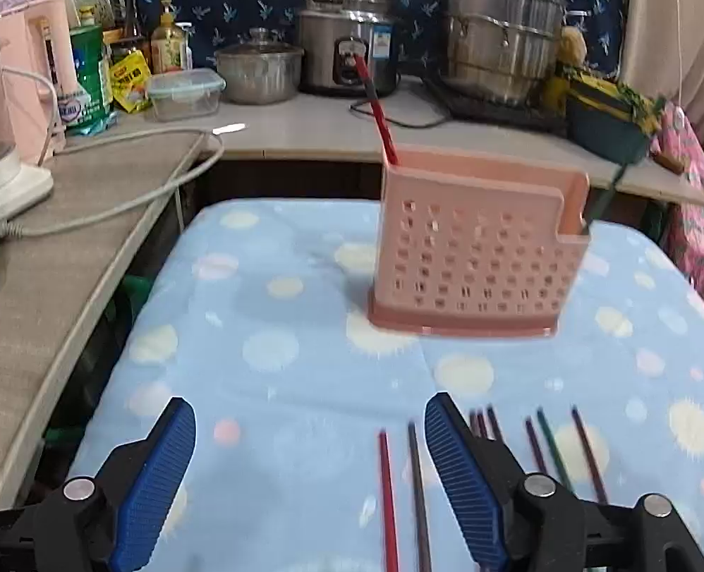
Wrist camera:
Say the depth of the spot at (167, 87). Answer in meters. 0.682 meters
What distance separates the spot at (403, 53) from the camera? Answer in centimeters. 109.4 centimeters
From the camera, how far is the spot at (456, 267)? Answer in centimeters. 34.1 centimeters
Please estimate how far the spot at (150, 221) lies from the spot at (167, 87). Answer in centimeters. 42.7 centimeters
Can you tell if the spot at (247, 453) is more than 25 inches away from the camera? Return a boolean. false
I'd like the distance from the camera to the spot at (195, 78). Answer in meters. 0.733 meters
